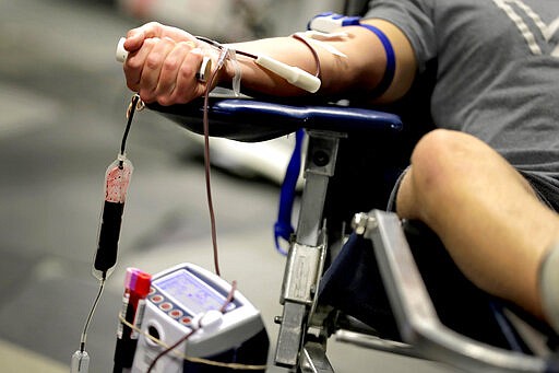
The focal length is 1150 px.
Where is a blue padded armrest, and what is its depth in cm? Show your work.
Position in the image: (275, 117)
Endpoints: (149, 106), (400, 121)
Size in pixels = sqrt((400 - 149)^2 + (121 - 106)^2) = 251 px
Physical size: about 32.0 cm
Depth = focal length * physical size / size in pixels = 1150 * 32.0 / 251 = 146.6 cm
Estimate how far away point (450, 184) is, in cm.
132.2
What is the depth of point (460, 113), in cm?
180.7
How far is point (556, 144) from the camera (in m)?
1.66
